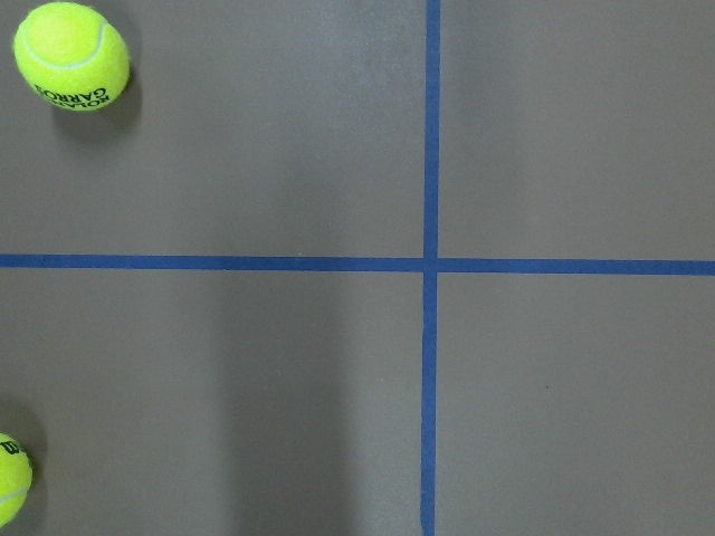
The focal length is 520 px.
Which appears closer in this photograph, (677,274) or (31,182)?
(677,274)

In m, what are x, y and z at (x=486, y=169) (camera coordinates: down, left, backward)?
(-0.070, -0.092, -0.370)

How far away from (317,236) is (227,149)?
0.305ft

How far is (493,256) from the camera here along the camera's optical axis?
0.368m

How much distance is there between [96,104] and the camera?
1.171ft

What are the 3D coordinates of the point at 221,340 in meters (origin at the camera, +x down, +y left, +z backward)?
(0.054, 0.099, -0.376)

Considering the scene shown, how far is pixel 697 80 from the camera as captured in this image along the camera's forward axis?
36.3 centimetres

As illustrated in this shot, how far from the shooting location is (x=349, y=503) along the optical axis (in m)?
0.370

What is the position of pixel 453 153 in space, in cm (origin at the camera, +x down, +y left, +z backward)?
(-8.1, -6.9, -37.1)

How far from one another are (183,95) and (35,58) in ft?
0.311

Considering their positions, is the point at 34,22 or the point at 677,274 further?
the point at 677,274

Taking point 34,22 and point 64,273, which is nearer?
point 34,22

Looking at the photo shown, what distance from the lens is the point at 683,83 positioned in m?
0.364

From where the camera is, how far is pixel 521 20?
1.216 ft

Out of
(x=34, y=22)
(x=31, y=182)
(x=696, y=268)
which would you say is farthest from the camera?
(x=31, y=182)

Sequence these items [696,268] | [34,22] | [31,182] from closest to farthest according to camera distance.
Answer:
[34,22], [696,268], [31,182]

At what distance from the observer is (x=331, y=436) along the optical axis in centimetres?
37.1

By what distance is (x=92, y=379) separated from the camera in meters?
0.380

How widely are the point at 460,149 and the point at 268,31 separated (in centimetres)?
16.6

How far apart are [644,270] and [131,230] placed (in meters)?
0.371

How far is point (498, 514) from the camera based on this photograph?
36.5 centimetres

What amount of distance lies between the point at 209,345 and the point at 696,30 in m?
0.416

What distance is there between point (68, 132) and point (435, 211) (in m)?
0.280
